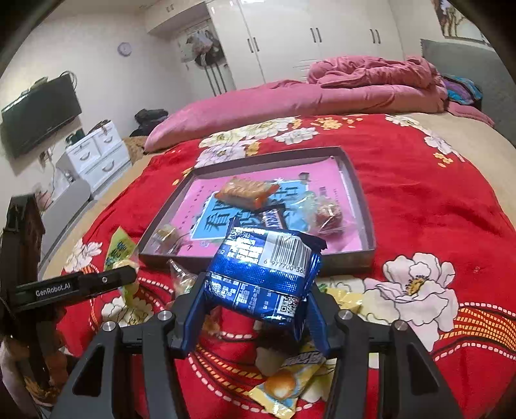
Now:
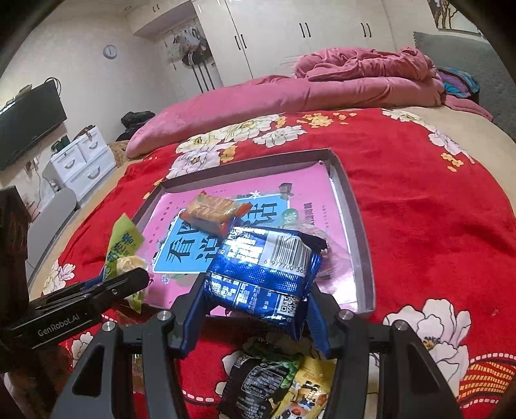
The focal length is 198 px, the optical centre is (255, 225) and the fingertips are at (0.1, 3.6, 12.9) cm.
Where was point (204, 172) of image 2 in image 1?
[231, 163]
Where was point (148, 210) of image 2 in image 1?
[181, 193]
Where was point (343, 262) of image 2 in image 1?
[351, 226]
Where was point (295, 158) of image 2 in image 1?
[311, 153]
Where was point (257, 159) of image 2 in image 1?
[279, 153]
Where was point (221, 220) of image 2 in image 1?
[256, 196]
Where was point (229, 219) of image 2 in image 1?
[263, 195]
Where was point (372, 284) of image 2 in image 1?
[373, 240]
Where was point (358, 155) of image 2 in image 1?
[363, 152]
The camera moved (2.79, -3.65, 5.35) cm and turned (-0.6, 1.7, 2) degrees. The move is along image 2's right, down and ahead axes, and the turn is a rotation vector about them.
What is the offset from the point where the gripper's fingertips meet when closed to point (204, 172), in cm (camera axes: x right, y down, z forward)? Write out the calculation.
Same point in image 1: (231, 163)
Lens distortion: too large to triangulate
Depth by eye ≈ 31.3 cm
Right of the camera ≈ -8.6 cm
Down from the camera ≈ -8.8 cm
Offset = (right, down, depth) - fingertips = (-8.6, -8.8, 31.3) - (0.1, 3.6, 12.9) = (-8.7, -12.4, 18.4) cm
Between the fingers? no
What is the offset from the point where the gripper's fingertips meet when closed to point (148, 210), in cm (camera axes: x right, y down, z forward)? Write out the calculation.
Same point in image 1: (181, 193)
Lens distortion: too large to triangulate
Depth by eye ≈ 30.2 cm
Right of the camera ≈ -18.2 cm
Down from the camera ≈ -2.6 cm
Offset = (right, down, depth) - fingertips = (-18.2, -2.6, 30.2) - (0.1, 3.6, 12.9) = (-18.3, -6.2, 17.3) cm
Between the fingers? no
